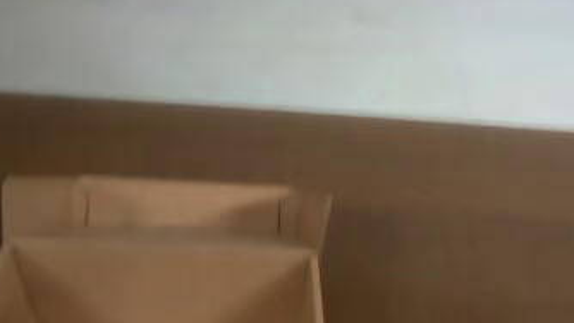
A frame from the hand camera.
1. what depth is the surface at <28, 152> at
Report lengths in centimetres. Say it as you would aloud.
Fifty-five centimetres
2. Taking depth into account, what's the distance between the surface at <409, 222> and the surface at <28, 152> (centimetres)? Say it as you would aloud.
Thirty-eight centimetres
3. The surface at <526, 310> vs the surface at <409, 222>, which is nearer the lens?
The surface at <526, 310>
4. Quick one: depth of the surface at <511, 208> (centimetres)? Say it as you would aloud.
Fifty-four centimetres
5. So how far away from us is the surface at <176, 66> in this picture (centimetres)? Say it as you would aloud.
Sixty-two centimetres
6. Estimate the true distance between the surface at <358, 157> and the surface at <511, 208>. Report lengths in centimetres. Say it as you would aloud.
Sixteen centimetres
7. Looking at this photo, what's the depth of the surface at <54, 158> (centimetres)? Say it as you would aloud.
Fifty-five centimetres
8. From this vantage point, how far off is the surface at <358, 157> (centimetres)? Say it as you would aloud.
Fifty-nine centimetres
